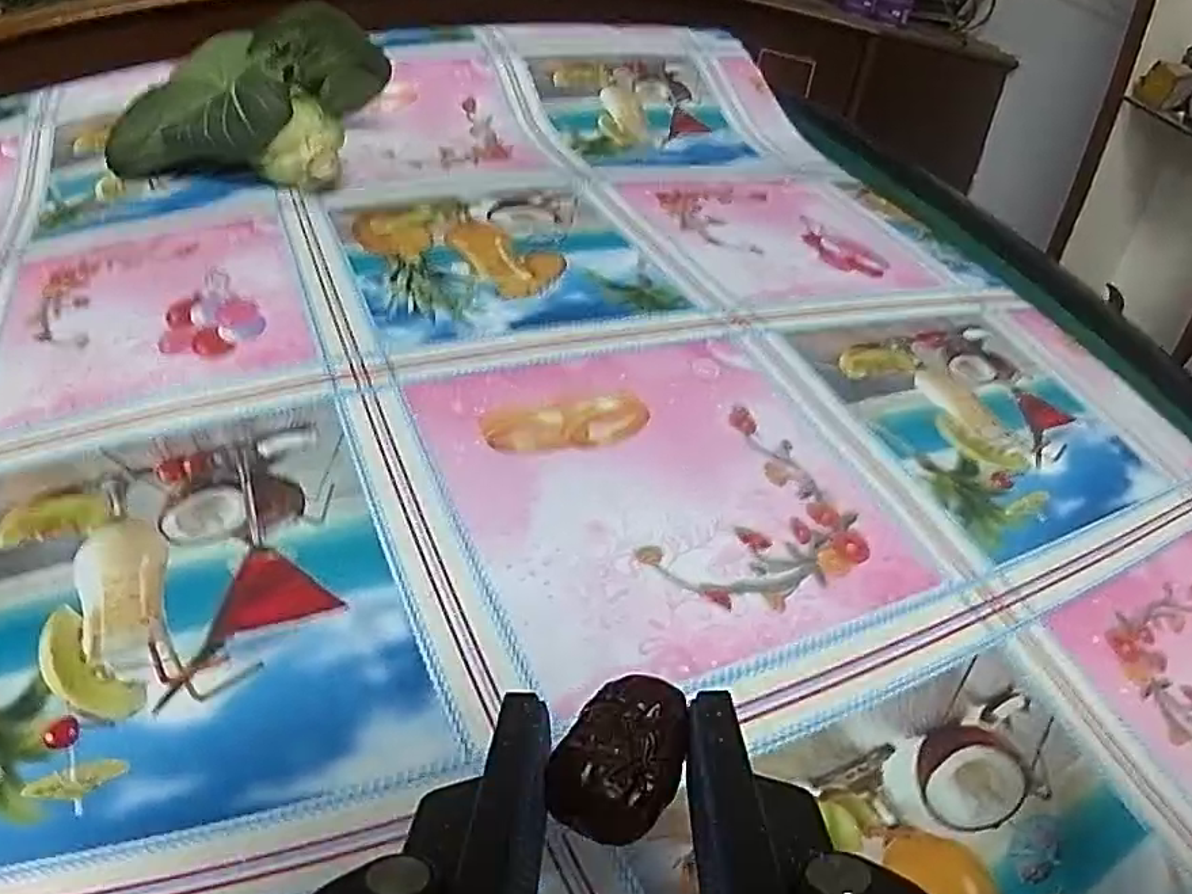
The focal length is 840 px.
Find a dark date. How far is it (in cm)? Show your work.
Pixel: (613, 772)
Edge pixels: (574, 830), (675, 686)
Size in the image = √((675 - 574)² + (830 - 686)²) = 176 px
True size ≈ 2.6 cm
Distance from the camera = focal length · true size / size in the image = 840 · 2.6 / 176 = 12.4 cm
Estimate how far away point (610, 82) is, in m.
0.466
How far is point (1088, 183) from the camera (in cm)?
105.9
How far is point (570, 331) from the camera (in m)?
0.284
